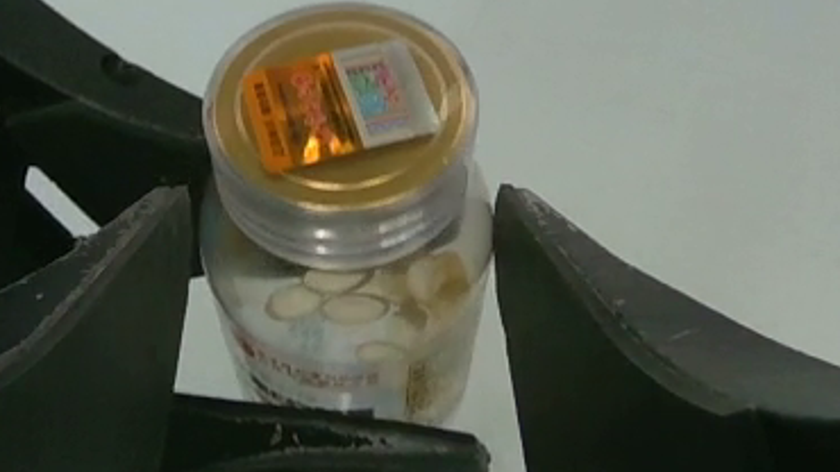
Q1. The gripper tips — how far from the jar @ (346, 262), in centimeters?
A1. 1.4 cm

